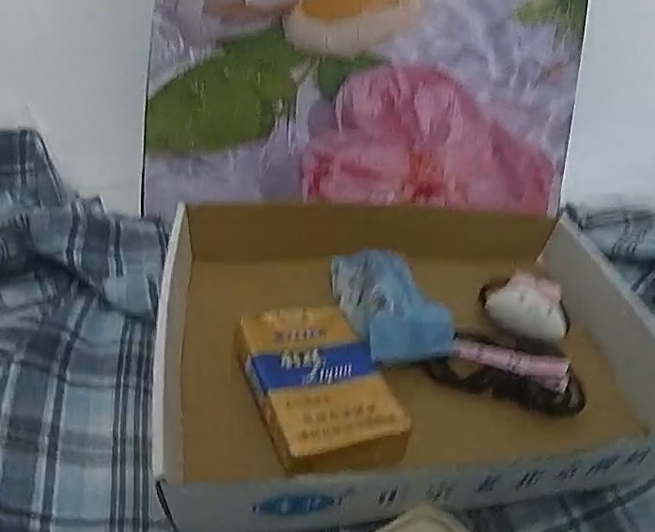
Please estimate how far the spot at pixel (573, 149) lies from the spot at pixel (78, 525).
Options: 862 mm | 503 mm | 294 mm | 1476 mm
503 mm
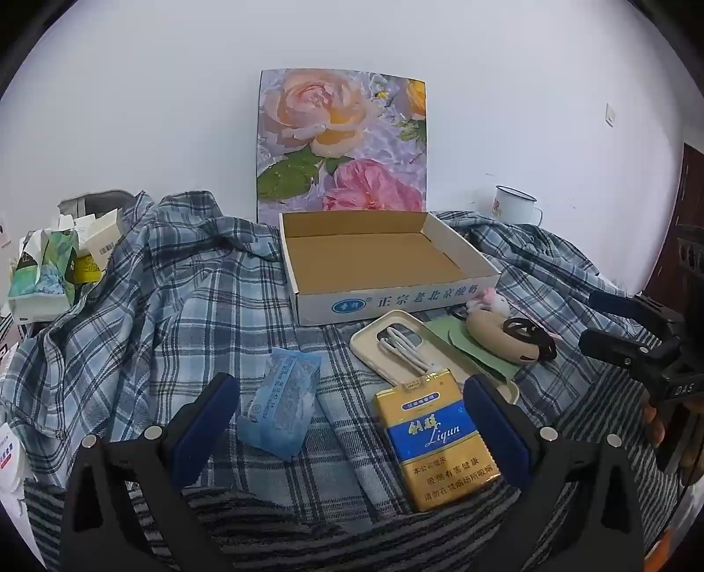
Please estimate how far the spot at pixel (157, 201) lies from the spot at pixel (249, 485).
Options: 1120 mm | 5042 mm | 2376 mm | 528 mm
528 mm
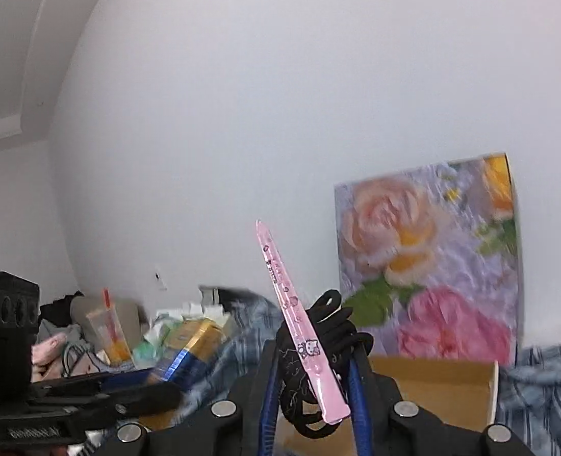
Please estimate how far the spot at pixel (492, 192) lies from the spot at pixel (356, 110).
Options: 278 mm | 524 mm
278 mm
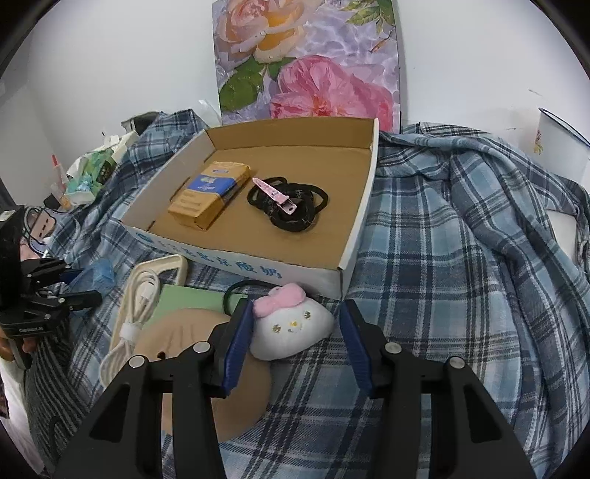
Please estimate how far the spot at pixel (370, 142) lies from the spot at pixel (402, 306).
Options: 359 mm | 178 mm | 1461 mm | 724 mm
178 mm
